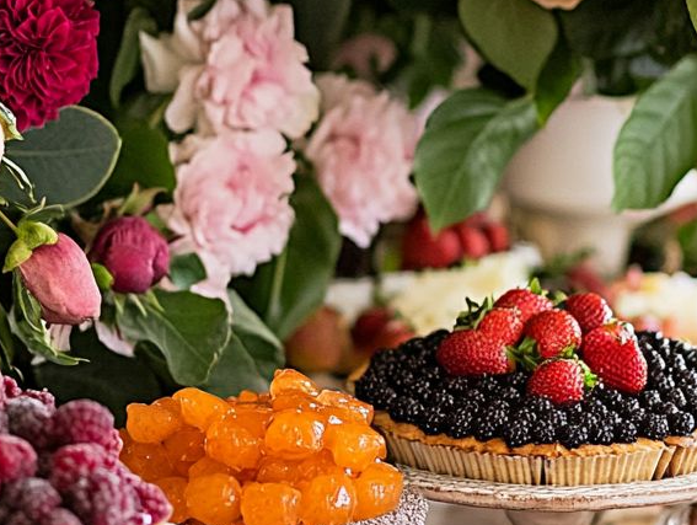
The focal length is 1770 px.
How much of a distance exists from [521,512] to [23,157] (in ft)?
1.43

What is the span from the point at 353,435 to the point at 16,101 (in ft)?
1.05

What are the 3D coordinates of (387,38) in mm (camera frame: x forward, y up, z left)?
(1714, 216, -38)

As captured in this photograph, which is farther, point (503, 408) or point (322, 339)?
point (322, 339)

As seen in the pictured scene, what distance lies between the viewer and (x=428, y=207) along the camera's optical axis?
4.98 feet

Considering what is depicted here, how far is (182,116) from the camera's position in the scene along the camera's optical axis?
57.6 inches

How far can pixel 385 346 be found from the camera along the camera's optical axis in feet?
5.50

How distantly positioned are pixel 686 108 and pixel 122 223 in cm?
50

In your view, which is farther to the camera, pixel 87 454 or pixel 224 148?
pixel 224 148

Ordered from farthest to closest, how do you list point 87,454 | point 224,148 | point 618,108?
point 618,108 → point 224,148 → point 87,454

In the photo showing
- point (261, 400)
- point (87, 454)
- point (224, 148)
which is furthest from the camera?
point (224, 148)

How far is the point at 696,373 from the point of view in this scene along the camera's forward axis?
1289mm

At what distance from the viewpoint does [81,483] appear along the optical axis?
0.91 metres

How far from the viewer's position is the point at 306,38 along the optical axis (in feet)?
5.26

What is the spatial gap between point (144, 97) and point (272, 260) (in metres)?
0.18

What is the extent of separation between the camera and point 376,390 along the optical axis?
131 centimetres

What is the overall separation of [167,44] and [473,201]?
0.29 metres

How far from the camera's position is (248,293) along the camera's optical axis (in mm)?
1557

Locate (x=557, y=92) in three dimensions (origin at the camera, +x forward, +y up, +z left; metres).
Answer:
(1.53, 0.15, -0.18)

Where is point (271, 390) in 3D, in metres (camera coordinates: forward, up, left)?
(1.33, -0.10, 0.06)

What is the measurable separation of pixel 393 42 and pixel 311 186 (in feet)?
0.70

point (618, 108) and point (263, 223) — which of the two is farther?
point (618, 108)

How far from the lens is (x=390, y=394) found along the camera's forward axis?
1.29m
